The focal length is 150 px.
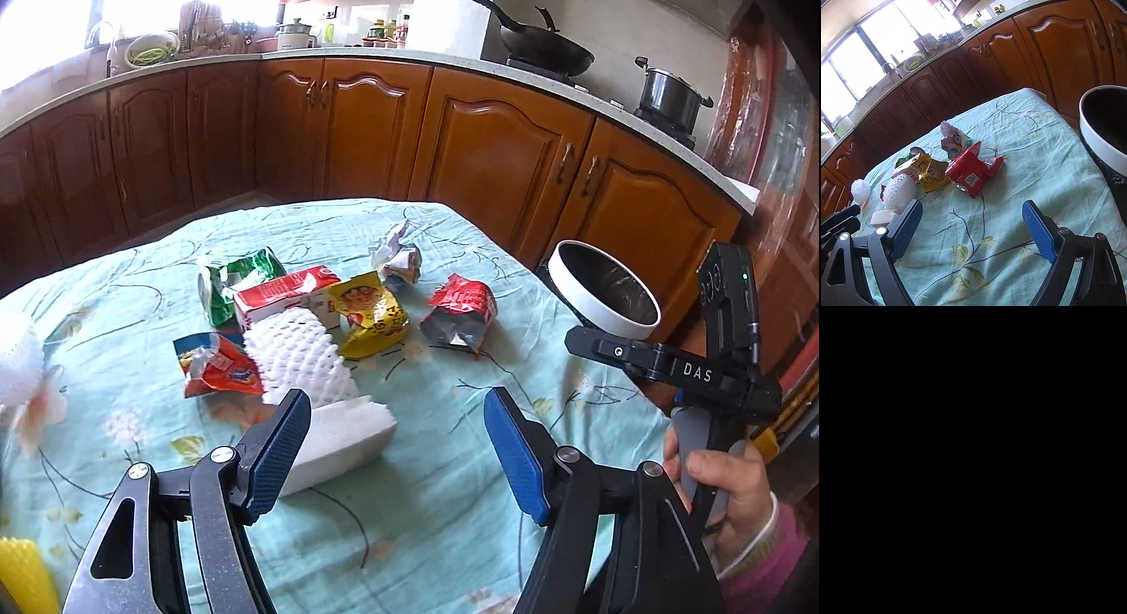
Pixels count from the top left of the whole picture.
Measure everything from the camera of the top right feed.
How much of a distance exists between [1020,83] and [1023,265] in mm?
1032

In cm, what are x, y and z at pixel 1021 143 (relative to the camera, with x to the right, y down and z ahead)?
(7.8, -1.6, 22.9)

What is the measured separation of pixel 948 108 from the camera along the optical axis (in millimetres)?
1500

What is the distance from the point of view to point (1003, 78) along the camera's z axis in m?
1.03

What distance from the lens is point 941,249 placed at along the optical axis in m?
0.16

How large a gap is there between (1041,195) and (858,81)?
2.49 meters

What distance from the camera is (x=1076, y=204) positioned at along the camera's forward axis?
119mm

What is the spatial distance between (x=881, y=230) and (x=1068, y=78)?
0.79m

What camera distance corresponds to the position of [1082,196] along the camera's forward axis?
0.12 metres

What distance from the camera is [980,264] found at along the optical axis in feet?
0.40

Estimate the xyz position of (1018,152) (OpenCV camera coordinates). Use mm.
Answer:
(69, -1, 218)

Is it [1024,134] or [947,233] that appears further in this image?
[1024,134]

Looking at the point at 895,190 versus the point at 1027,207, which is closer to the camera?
the point at 1027,207

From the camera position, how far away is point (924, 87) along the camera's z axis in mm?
1304

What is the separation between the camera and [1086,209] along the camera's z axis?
109mm

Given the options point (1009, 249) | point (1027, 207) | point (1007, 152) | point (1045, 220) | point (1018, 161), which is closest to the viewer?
point (1045, 220)

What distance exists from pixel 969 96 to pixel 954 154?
1.38 meters

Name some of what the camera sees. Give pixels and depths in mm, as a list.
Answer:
- red wrapper (973, 172): 191 mm
